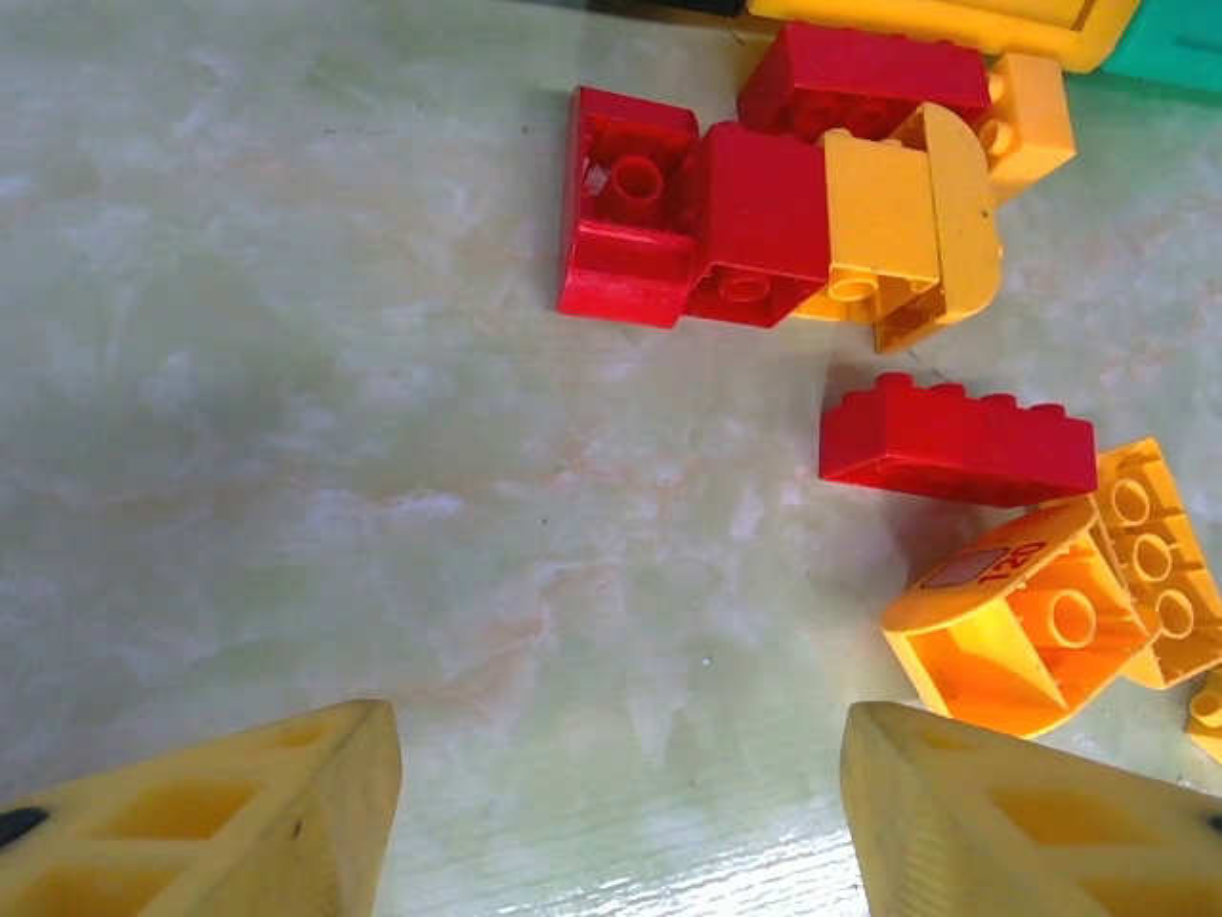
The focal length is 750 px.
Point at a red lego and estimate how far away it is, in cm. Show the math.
Position in the image: (944, 444)
Endpoints: (821, 420), (1094, 464)
Apparent size = √((1094 − 821)² + (464 − 420)²) = 277 px
Real size ≈ 7.1 cm
Depth = focal length × real size / apparent size = 750 × 7.1 / 277 = 19.2 cm
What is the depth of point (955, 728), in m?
0.082
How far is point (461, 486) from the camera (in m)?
0.182
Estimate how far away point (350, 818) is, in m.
0.078
